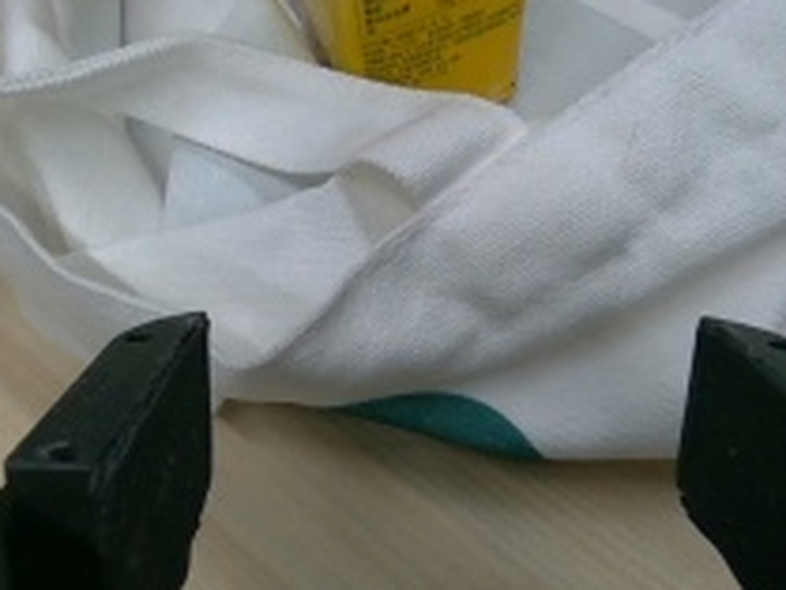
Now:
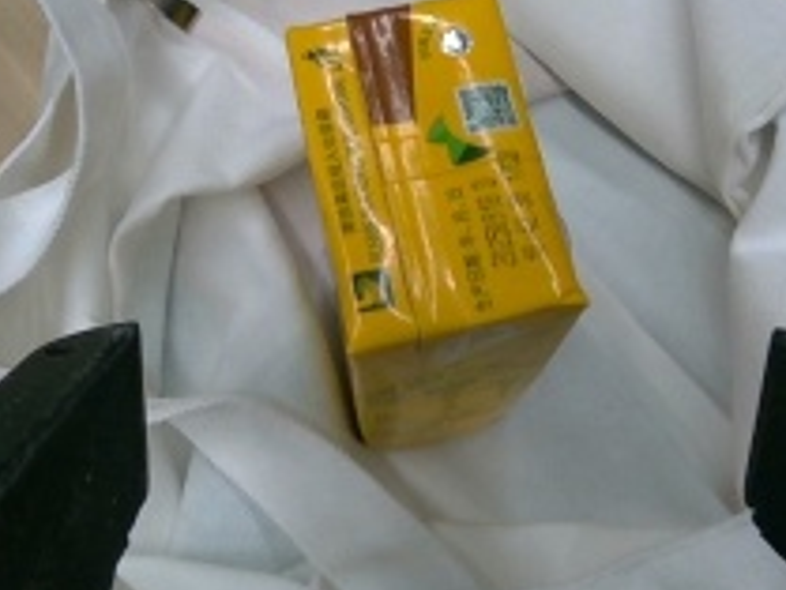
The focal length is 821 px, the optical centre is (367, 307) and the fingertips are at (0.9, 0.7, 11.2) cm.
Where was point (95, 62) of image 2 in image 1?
out of view
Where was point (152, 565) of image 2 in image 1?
[140, 241]
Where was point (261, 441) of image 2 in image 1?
[242, 96]
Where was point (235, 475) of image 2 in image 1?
[221, 143]
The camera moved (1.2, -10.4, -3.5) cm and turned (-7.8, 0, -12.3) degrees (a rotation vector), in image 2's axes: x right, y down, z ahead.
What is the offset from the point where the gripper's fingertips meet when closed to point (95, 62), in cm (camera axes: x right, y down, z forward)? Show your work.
Match in image 1: out of view, so can't triangulate
Depth by eye ≈ 19.4 cm
Right of the camera = (x − centre x) × depth / focal length = (95 − 367) × 19.4 / 821 = -6.4 cm
Down from the camera = (y − centre y) × depth / focal length = (62 − 307) × 19.4 / 821 = -5.8 cm
From the fingertips = (right, down, depth) − fingertips = (-6.4, -5.8, 19.4) − (0.9, 0.7, 11.2) = (-7.3, -6.5, 8.2) cm
Between the fingers? no
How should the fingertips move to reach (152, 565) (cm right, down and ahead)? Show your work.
Match in image 1: (140, 241)
Lens distortion: small
Without the rotation = (140, 241) rotated by (7.8, 0, 12.3) degrees = (166, 79)
Parallax in y = 79 − 565 = -486 px
Pixels from centre = 79 − 307 = -228 px
Depth = (focal length × move down − pixels from centre × move ahead) / parallax = (821 × (-10.4) − (-228) × (-3.5)) / (-486) = (-8538.4 − 798) / (-486) = -9336.4 / (-486) = 19.2 cm
Right of the camera = (x − centre x) × depth / focal length = (152 − 367) × 19.2 / 821 = -5.0 cm
Down from the camera = (y − centre y) × depth / focal length = (565 − 307) × 19.2 / 821 = 6.0 cm
From the fingertips = (right, down, depth) − fingertips = (-5.0, 6.0, 19.2) − (0.9, 0.7, 11.2) = (-5.9, 5.3, 8.0) cm
Between the fingers? no
